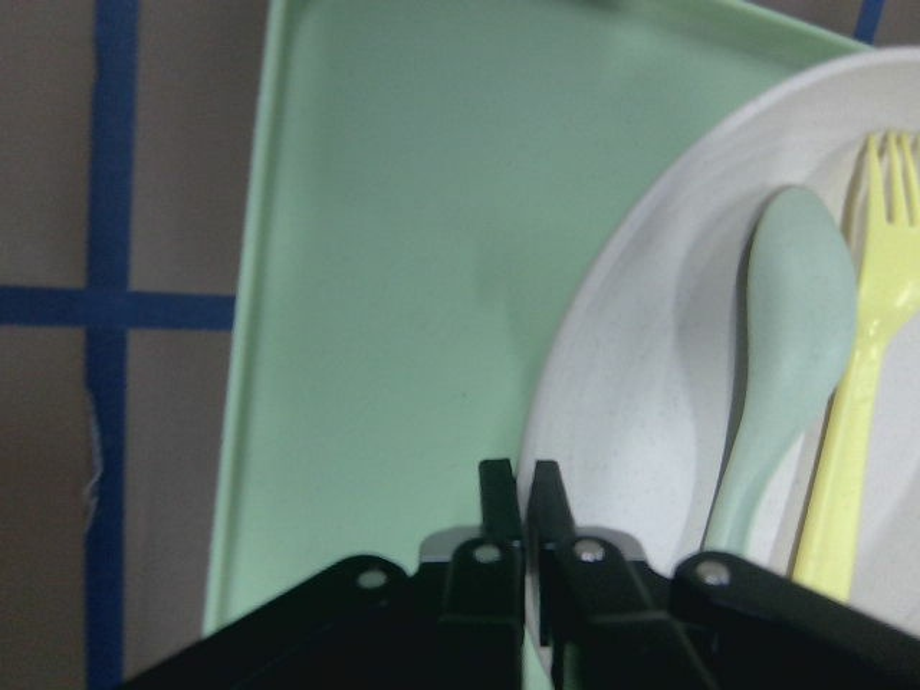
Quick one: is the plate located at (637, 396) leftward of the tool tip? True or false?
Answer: false
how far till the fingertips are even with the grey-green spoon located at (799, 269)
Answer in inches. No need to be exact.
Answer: 1 inch
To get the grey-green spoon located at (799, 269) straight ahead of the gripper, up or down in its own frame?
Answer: up
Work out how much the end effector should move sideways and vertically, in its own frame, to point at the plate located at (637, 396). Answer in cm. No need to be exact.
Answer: right: 3 centimetres and up: 2 centimetres
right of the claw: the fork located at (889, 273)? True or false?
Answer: true
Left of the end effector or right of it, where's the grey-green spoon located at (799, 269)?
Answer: right
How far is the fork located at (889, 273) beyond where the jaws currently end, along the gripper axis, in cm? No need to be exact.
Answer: 3 centimetres
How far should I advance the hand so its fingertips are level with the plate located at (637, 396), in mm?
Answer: 24 millimetres
